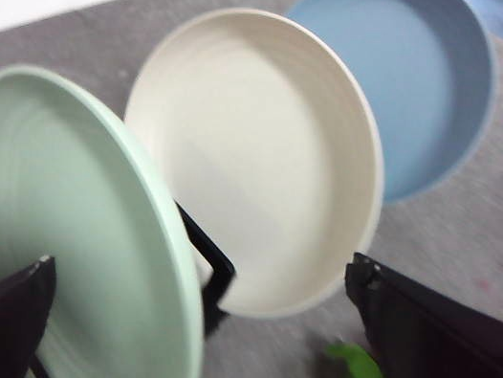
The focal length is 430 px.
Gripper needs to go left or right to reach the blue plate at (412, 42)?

right

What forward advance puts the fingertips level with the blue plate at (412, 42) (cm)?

28.3cm

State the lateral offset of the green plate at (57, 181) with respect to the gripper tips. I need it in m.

left: 0.078m

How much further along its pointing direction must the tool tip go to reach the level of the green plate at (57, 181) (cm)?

10.3cm

